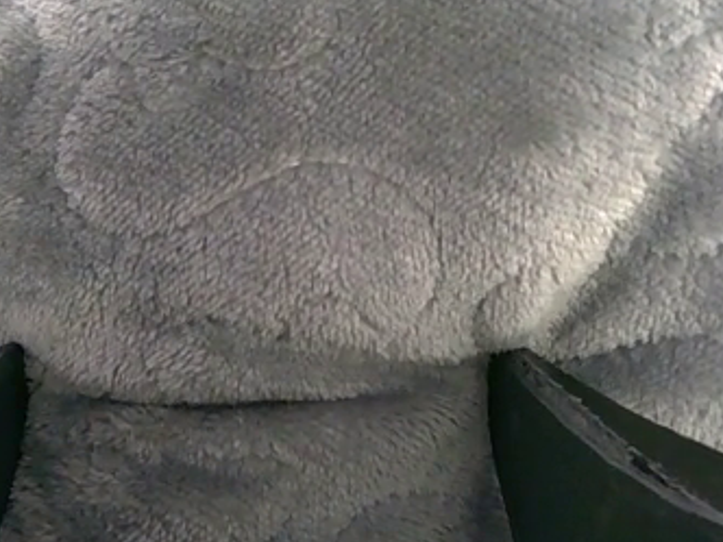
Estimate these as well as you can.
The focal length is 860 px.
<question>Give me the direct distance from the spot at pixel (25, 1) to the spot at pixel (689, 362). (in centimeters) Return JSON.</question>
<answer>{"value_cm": 11.6}</answer>
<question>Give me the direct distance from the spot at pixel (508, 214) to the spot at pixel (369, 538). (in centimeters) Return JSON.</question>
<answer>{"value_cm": 5.3}</answer>
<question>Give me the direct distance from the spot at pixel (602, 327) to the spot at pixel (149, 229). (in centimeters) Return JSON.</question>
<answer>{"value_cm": 7.1}</answer>
